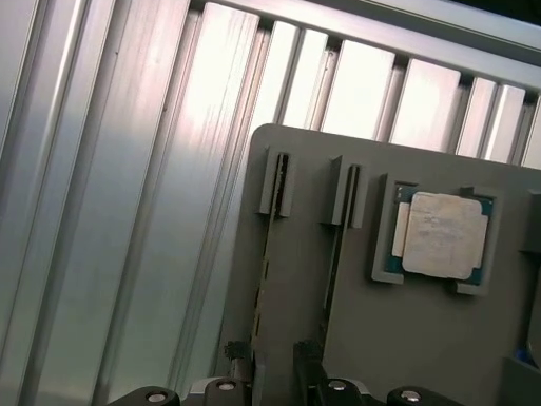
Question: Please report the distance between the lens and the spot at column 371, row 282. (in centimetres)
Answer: 23.0 cm

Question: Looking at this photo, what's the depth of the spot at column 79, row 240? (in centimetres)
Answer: 22.6 cm

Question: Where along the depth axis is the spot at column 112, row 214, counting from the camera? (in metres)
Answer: 0.228 m

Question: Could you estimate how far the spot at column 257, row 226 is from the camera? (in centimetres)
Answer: 22.7 cm

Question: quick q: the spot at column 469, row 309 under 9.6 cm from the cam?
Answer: no

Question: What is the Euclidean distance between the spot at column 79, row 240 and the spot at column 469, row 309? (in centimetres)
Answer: 22.2 cm

